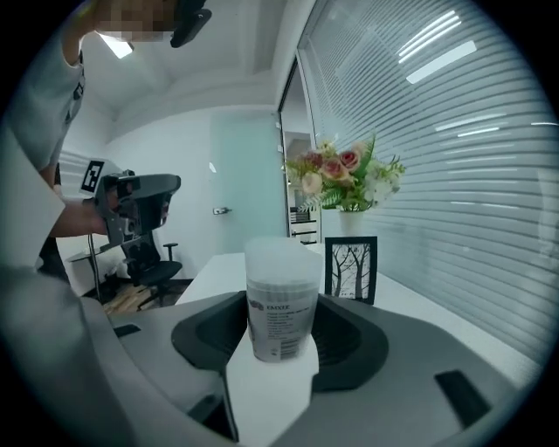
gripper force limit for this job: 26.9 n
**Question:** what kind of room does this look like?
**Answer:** a bright, white office

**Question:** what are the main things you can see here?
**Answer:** a cup, flowers in a vase, a framed tree picture, an office chair

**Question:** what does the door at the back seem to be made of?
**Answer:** frosted glass

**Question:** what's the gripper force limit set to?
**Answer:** 26.9 n

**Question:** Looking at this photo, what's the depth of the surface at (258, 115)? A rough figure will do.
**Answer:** Looks like 148 cm.

